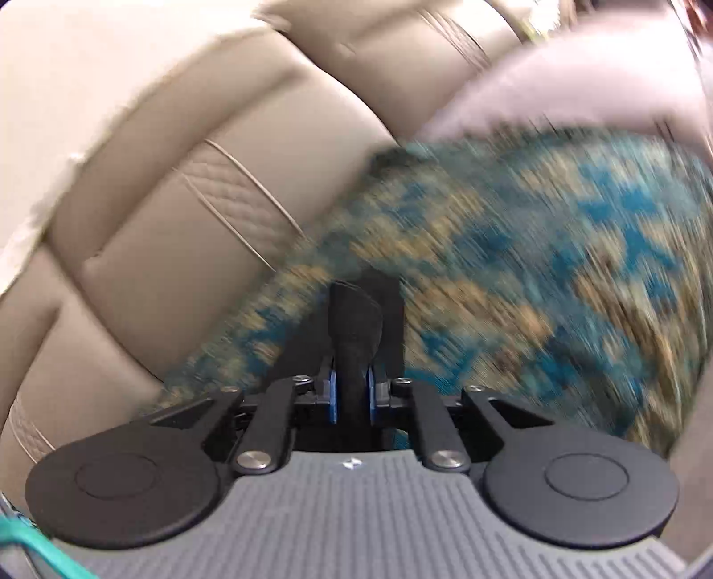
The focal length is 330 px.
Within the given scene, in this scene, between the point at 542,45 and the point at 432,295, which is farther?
the point at 542,45

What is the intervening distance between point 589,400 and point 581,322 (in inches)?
1.92

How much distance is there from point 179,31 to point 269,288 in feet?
2.081

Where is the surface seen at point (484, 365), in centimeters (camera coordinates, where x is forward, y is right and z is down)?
(17.7, 7.6, 4.9)

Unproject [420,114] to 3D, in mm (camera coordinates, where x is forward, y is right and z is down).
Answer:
(630, 142, -354)

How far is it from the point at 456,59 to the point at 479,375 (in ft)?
2.517

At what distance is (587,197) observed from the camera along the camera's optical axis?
21.7 centimetres

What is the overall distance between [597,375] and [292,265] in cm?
35.8

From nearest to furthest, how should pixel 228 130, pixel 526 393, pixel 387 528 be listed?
pixel 387 528 < pixel 526 393 < pixel 228 130

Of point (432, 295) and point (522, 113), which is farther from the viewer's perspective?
point (522, 113)

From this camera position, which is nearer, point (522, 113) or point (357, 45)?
point (522, 113)

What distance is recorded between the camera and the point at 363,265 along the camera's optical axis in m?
0.317

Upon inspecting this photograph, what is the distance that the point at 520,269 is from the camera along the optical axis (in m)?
0.210

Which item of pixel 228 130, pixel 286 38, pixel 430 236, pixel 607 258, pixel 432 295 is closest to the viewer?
pixel 607 258

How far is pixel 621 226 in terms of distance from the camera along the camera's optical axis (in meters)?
0.181

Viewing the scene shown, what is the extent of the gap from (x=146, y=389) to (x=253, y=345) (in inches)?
13.68

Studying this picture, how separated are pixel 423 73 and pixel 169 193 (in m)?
0.576

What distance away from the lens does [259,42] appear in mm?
537

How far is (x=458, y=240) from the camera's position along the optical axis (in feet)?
0.871

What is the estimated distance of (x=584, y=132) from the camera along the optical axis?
29.2 centimetres

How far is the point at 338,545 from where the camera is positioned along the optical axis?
0.117ft

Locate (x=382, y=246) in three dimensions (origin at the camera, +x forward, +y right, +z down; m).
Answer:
(0.323, 0.029, -0.034)

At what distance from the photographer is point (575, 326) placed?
0.527ft
